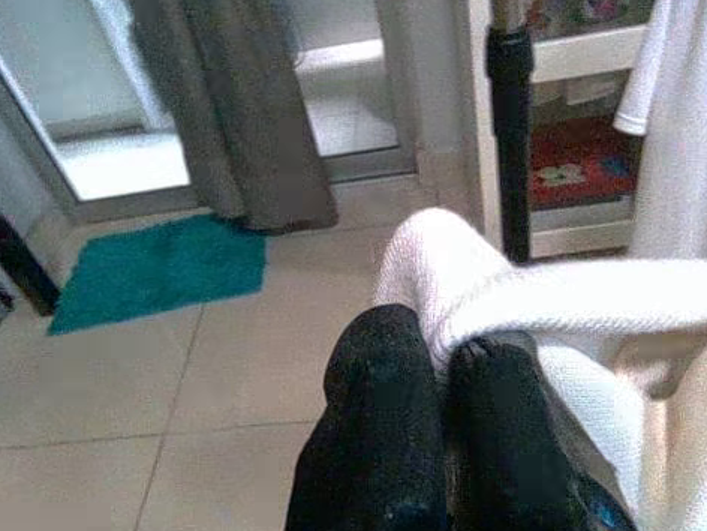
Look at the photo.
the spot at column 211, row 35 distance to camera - 1086 mm
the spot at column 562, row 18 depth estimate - 1000 mm
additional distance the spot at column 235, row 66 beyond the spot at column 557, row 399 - 1034 mm
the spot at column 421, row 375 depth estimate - 72 mm
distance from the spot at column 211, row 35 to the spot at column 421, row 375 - 1127 mm
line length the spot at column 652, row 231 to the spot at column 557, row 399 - 605 mm
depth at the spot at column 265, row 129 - 1187 mm
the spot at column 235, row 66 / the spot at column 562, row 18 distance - 572 mm
